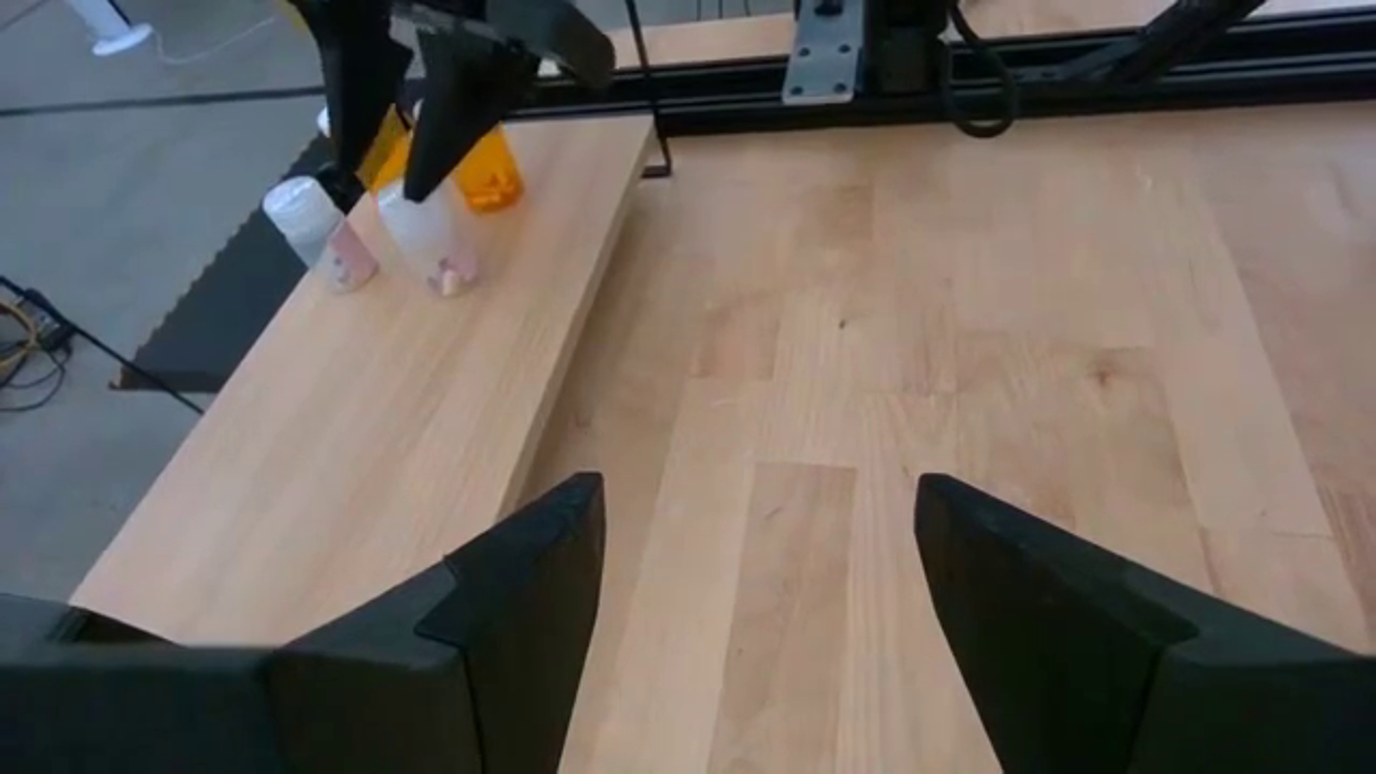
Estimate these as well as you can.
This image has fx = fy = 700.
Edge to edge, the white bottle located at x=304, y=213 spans 32 mm.
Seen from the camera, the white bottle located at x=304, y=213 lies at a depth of 374 mm.
